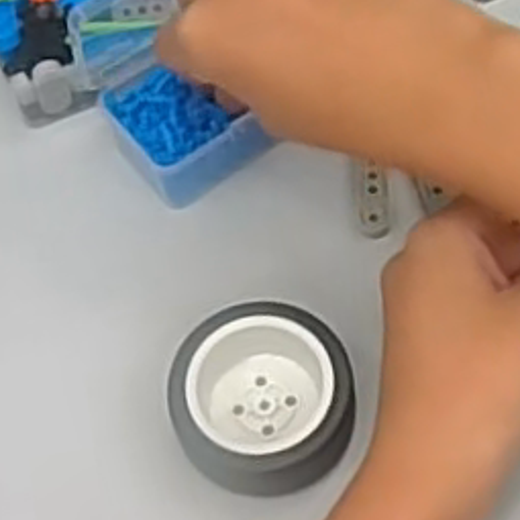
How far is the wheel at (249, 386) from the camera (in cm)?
38.6
